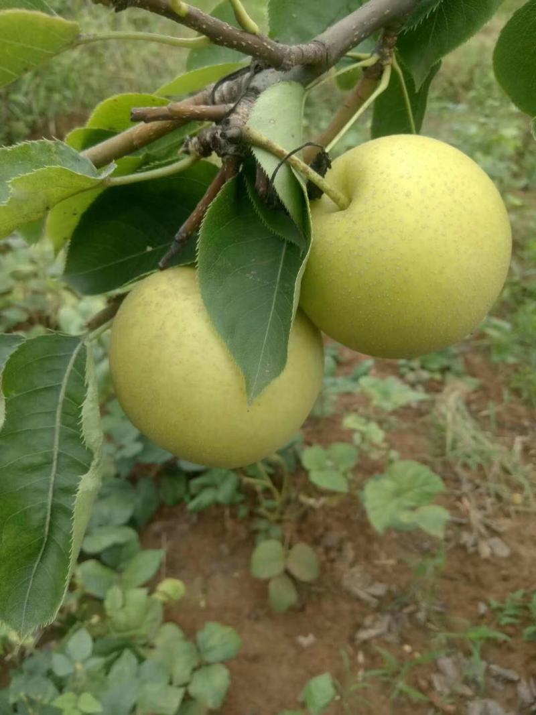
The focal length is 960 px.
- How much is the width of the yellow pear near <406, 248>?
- 8.4 cm
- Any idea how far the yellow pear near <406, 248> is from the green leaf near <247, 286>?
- 6.4 cm
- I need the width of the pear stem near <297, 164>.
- 0.4 cm
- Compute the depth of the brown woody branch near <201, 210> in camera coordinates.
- 38.7 cm
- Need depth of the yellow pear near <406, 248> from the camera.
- 35.2 cm
